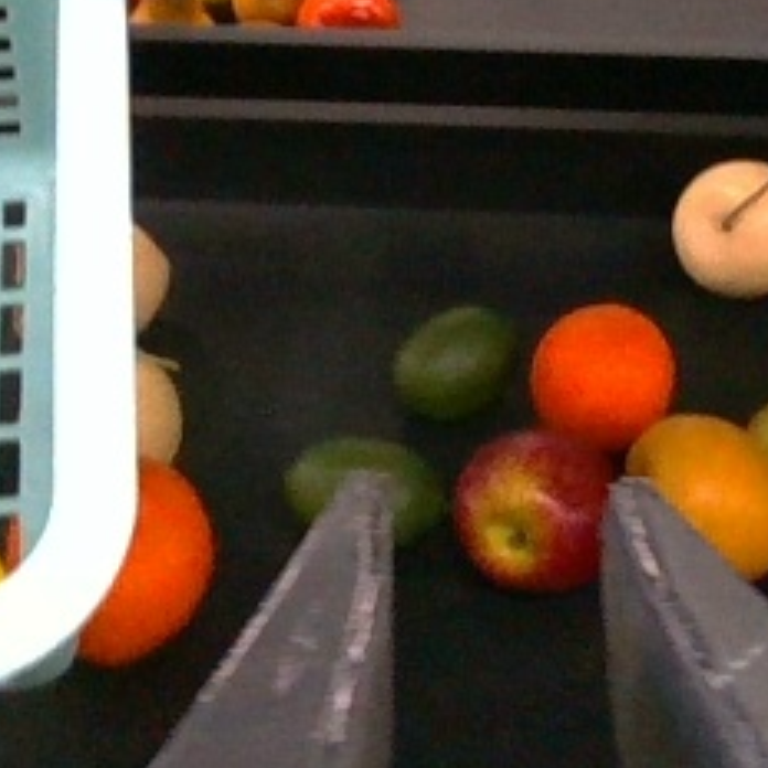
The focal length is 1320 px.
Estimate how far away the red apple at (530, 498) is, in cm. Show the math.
Actual size ≈ 7.4 cm
Edge pixels: (516, 586), (542, 433)
Size in the image = √((542 - 516)² + (586 - 433)²) = 155 px
Depth = focal length × actual size / size in the image = 1320 × 7.4 / 155 = 63.0 cm
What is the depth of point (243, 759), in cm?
6.9
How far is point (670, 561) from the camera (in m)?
0.085
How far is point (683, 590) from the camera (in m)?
0.082
